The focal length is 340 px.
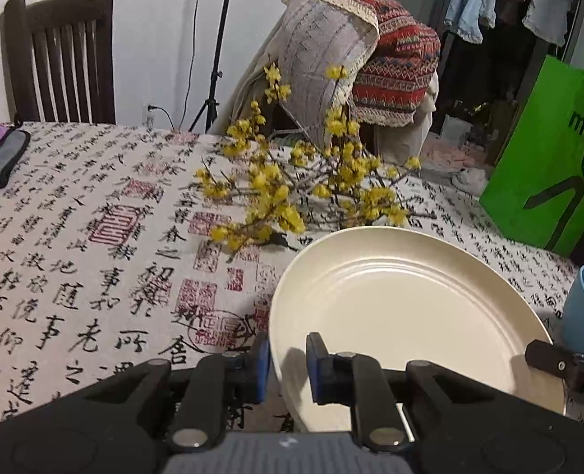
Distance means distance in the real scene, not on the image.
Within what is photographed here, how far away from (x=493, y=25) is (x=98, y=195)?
8.856ft

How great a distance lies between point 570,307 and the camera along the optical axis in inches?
9.82

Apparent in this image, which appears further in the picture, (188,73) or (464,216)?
(188,73)

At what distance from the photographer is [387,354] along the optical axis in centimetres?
18.9

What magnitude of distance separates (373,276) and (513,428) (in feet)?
0.608

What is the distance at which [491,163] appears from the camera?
3329 millimetres

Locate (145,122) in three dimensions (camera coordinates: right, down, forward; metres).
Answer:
(-0.639, -0.513, 1.331)

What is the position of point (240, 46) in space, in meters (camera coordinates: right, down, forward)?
(-0.237, -0.894, 1.387)

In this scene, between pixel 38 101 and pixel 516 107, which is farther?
pixel 516 107

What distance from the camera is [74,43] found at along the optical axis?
619 mm

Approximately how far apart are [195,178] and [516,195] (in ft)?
1.441

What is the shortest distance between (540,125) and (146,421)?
532mm

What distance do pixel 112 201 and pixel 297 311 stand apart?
231 mm

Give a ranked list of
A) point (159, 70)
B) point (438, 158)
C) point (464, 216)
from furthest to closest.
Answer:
1. point (438, 158)
2. point (159, 70)
3. point (464, 216)

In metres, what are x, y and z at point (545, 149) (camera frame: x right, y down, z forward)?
(0.347, -0.126, 0.356)

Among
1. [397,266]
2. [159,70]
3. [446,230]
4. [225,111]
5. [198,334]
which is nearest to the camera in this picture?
[198,334]

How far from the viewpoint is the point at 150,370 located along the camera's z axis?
8.4 cm

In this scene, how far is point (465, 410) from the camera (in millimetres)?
61

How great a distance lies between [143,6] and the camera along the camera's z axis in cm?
97.4

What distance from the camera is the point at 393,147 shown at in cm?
104.2

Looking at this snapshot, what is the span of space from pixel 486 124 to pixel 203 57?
3312 millimetres

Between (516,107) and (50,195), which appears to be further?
(516,107)

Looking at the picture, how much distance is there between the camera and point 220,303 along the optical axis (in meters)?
0.237
